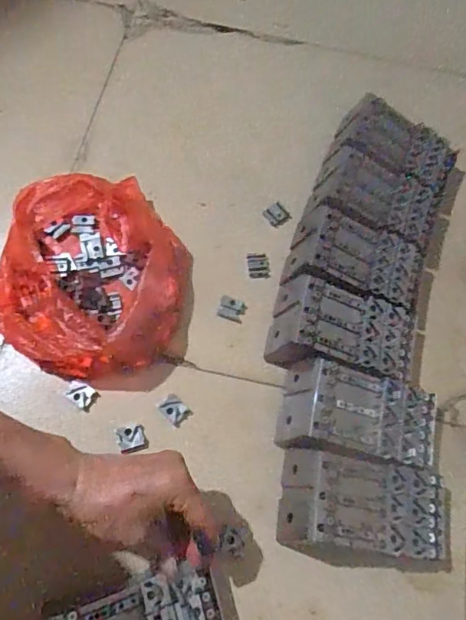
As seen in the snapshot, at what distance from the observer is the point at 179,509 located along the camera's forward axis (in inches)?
15.15

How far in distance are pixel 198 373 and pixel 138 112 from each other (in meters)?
0.372

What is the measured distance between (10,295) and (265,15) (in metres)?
0.934

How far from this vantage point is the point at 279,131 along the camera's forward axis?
71.6 centimetres

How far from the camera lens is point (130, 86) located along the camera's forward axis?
25.83 inches

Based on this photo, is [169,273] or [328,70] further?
[328,70]

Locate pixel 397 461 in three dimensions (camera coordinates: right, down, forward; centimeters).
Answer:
(15.3, 14.1, 46.5)

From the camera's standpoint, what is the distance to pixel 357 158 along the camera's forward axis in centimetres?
56.4

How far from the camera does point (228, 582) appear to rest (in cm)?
45.3

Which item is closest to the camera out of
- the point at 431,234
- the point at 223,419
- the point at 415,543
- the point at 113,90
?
the point at 415,543

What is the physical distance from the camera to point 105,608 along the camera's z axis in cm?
39.8

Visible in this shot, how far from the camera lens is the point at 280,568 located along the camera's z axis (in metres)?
0.462

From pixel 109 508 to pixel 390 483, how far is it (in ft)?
0.820

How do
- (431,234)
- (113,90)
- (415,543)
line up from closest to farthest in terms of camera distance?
(415,543) < (431,234) < (113,90)

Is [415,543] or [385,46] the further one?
[385,46]

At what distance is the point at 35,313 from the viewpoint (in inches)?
19.65

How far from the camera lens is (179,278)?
21.27 inches

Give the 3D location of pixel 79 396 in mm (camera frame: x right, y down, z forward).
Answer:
(-155, 88, 503)

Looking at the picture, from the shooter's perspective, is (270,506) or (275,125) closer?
(270,506)

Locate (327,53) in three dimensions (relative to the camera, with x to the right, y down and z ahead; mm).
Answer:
(135, -365, 709)

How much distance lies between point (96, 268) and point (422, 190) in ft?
1.254

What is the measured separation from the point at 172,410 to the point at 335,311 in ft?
0.629

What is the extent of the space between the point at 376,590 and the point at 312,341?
237 millimetres
